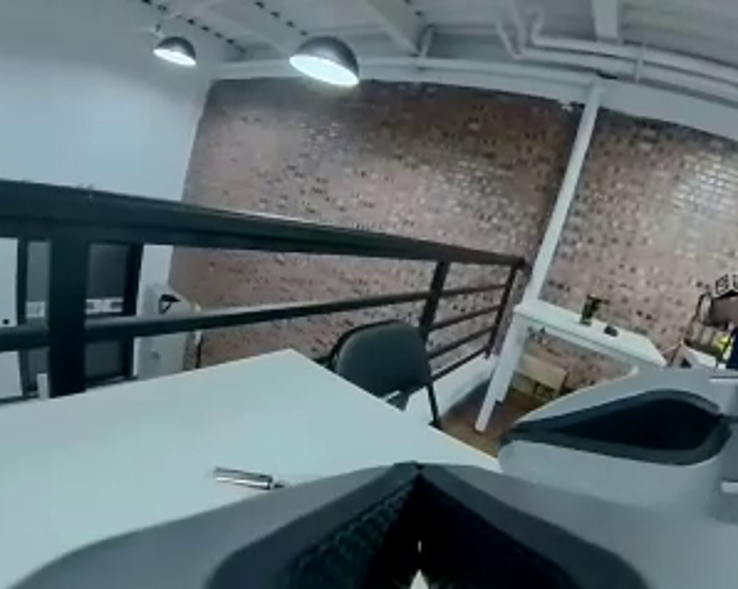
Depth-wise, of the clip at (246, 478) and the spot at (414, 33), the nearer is the clip at (246, 478).
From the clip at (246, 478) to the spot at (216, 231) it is 50.4 centimetres.
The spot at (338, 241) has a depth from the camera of 103.9 centimetres.
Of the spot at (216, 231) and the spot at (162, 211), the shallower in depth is the spot at (162, 211).
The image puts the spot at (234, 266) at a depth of 523.0 centimetres.
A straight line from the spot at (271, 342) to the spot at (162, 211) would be 442.6 centimetres long.
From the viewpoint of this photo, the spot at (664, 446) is 13.6 centimetres away.
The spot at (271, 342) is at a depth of 487.9 centimetres.
